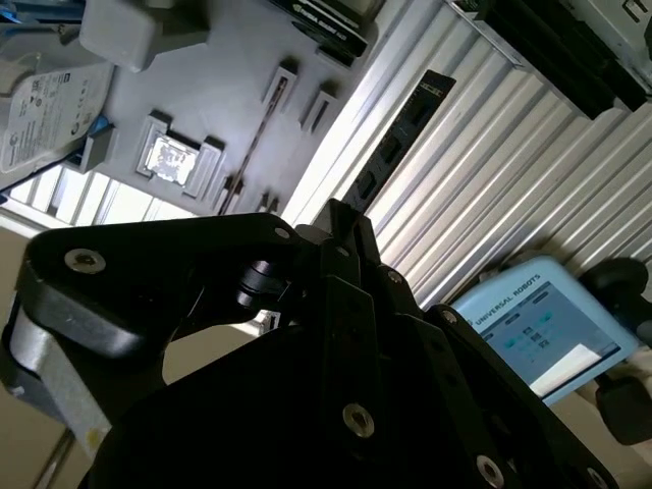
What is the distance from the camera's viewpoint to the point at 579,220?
40.8 centimetres

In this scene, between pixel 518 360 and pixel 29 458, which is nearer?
pixel 518 360

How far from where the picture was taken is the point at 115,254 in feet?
0.257

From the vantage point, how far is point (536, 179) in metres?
0.384

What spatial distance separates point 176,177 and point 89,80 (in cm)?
9.6

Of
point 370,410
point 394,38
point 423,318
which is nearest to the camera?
point 370,410

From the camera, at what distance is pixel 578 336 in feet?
1.458

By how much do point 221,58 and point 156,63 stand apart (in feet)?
0.166

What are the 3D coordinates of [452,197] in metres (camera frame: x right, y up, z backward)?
(0.123, 0.045, -0.387)

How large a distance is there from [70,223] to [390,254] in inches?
12.36

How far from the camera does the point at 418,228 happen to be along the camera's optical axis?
0.402 metres

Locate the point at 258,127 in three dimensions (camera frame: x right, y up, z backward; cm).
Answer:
(-5.6, 9.8, -34.0)

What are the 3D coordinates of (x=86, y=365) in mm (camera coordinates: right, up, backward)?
(-40, -21, -68)

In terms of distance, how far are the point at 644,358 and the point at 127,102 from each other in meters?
1.015

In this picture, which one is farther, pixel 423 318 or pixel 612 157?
pixel 612 157

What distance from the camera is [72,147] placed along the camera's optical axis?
0.987 feet

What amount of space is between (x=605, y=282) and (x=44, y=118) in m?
0.531

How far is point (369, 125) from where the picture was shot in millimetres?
349

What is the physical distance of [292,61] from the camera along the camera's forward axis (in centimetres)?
31.5

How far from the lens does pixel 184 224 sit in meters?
0.096

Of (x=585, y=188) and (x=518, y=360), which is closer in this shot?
(x=585, y=188)

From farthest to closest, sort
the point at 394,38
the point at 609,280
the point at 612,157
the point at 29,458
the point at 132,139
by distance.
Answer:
the point at 29,458 > the point at 609,280 > the point at 612,157 > the point at 132,139 > the point at 394,38

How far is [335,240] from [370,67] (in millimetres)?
249
